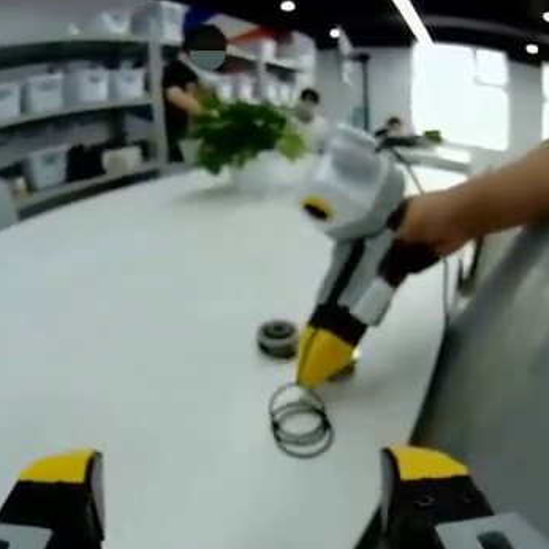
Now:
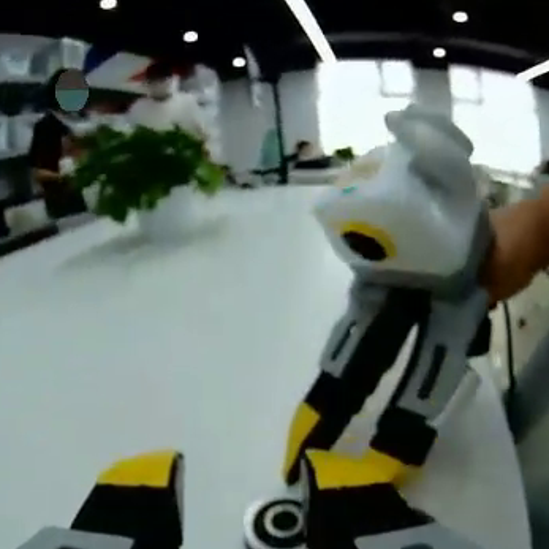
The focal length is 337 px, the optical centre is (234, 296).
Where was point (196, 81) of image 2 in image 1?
[293, 48]
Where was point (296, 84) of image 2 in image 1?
[390, 63]
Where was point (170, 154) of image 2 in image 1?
[259, 125]
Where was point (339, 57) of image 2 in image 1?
[435, 40]
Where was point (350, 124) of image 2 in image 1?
[441, 107]
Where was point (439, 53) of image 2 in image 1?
[531, 49]
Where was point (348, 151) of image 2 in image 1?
[436, 133]
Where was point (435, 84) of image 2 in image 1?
[528, 79]
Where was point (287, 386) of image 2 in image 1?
[306, 285]
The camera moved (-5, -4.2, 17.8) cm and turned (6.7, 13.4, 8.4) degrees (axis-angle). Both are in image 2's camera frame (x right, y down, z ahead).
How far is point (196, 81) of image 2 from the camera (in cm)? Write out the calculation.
In image 1: (293, 48)
Lens distortion: too large to triangulate
Depth ≈ 379.7 cm
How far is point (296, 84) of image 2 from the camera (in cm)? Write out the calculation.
In image 1: (390, 63)
Lens distortion: too large to triangulate
Depth ≈ 444.5 cm
